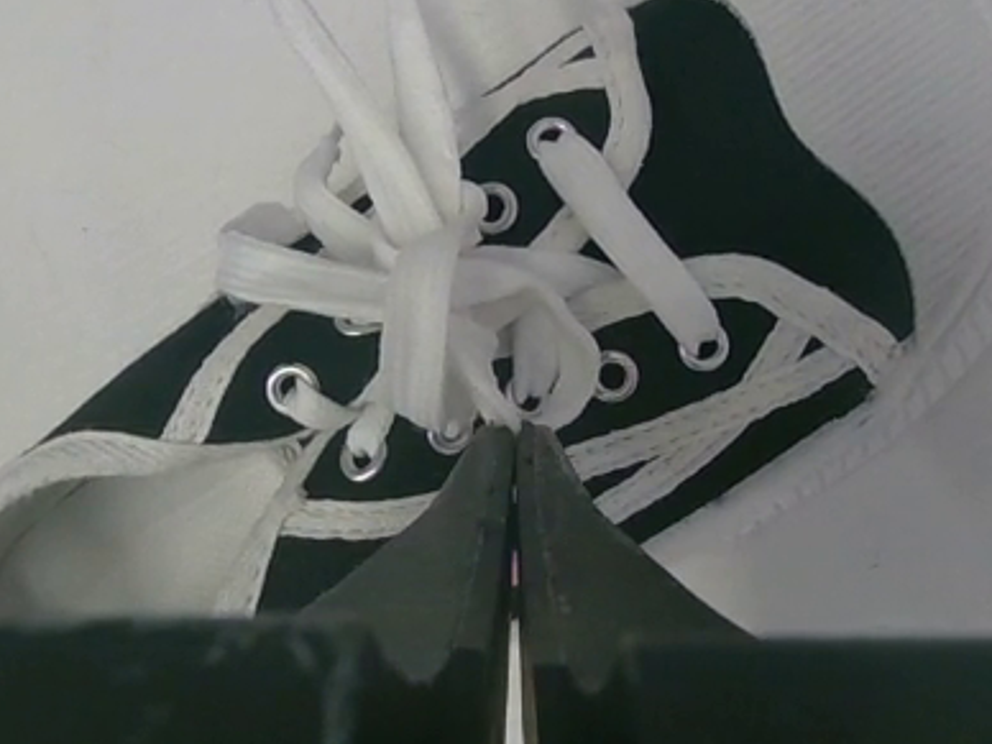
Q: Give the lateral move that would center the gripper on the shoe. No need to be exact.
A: 32 mm right
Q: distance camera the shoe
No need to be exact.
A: 165 mm
